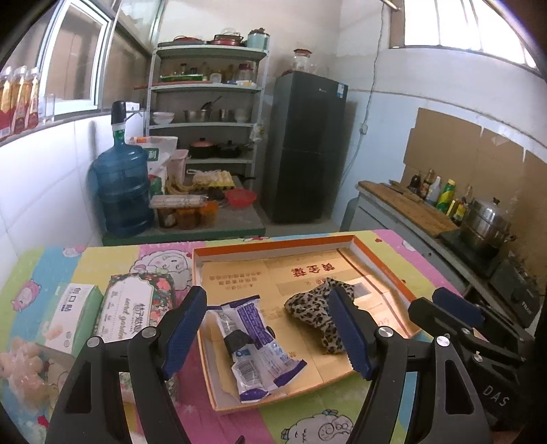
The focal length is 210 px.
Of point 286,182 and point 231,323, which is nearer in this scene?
point 231,323

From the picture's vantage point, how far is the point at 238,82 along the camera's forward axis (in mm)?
1530

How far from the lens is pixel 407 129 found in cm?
122.8

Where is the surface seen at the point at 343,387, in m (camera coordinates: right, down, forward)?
(0.080, 0.167, 0.175)

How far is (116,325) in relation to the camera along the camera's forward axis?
0.468ft

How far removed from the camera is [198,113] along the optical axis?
5.238 ft

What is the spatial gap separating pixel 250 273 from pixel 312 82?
177.4 cm

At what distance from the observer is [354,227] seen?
1251 millimetres

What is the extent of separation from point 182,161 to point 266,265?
3.809 ft

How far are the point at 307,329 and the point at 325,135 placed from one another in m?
1.89

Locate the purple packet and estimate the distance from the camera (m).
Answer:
(255, 345), 0.182 m

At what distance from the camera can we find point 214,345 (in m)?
0.20

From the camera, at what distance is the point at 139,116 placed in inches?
48.72

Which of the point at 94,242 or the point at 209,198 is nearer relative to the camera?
the point at 94,242

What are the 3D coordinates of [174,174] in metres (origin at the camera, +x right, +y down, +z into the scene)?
(-0.611, -0.382, 1.221)

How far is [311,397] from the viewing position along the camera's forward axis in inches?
6.49

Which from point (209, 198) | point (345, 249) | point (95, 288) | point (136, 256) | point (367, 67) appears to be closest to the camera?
point (95, 288)

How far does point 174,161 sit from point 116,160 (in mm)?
534
